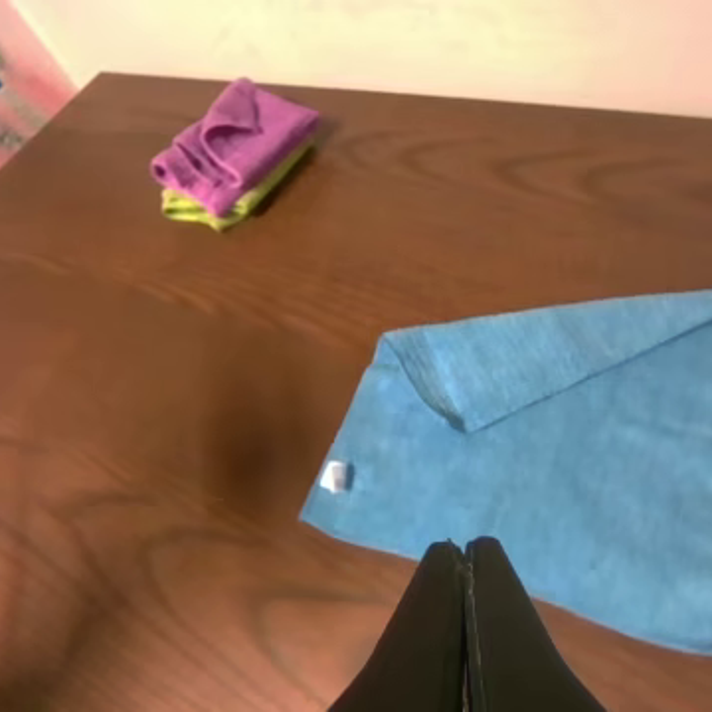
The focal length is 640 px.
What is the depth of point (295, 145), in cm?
70.7
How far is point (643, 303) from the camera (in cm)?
52.6
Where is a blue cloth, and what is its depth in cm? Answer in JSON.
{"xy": [550, 432], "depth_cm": 48.3}
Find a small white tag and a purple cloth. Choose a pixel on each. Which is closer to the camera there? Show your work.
Small white tag: at (335, 477), depth ≈ 49.8 cm
Purple cloth: at (226, 151), depth ≈ 65.9 cm
Compare the depths: 49.8 < 65.9
Closer: small white tag
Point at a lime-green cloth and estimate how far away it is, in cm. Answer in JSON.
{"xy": [180, 208], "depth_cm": 69.8}
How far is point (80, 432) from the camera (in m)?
0.587
